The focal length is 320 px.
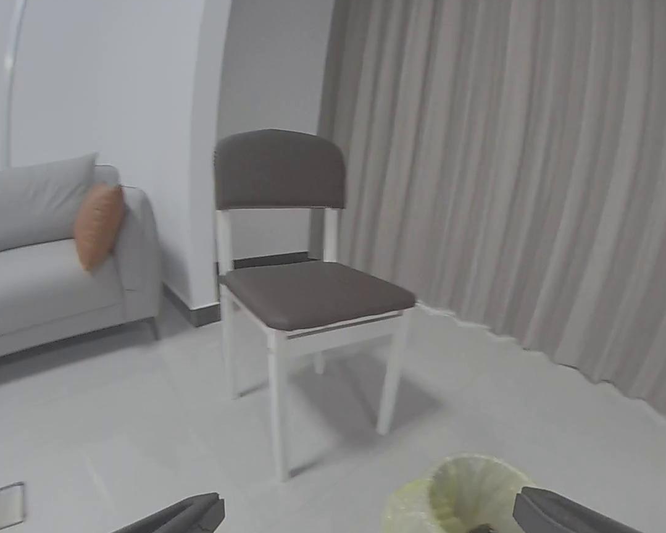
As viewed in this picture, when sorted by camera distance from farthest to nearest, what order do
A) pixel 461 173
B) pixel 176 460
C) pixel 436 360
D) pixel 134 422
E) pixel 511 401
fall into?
pixel 461 173, pixel 436 360, pixel 511 401, pixel 134 422, pixel 176 460

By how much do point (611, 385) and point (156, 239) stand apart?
216.5 cm

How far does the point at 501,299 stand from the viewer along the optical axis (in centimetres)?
159.1

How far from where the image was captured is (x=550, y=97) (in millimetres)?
1303

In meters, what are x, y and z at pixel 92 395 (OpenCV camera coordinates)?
(-0.838, 0.394, 0.894)

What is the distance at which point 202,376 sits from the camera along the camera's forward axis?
1.07 metres

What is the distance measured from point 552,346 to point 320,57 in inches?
100.39

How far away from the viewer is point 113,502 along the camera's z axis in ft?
1.74

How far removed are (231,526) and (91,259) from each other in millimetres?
954

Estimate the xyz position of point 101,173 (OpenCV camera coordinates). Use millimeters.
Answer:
(-1218, -545, 1517)

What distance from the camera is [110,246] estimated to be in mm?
1068

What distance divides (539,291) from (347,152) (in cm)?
159.4

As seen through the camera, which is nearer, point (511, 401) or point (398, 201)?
point (511, 401)

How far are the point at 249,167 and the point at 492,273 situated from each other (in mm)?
1392

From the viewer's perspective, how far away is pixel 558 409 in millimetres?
981

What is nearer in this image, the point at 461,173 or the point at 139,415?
the point at 139,415

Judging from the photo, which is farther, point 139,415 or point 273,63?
point 273,63

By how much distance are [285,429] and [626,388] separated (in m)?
1.56

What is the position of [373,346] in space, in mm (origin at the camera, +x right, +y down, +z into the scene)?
(179, 356, 1395)

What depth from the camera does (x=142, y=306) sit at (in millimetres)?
1209

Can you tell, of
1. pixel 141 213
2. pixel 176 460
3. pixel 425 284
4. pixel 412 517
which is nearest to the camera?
pixel 412 517

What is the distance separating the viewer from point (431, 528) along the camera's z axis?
13.64 inches

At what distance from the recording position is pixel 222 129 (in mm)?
2064
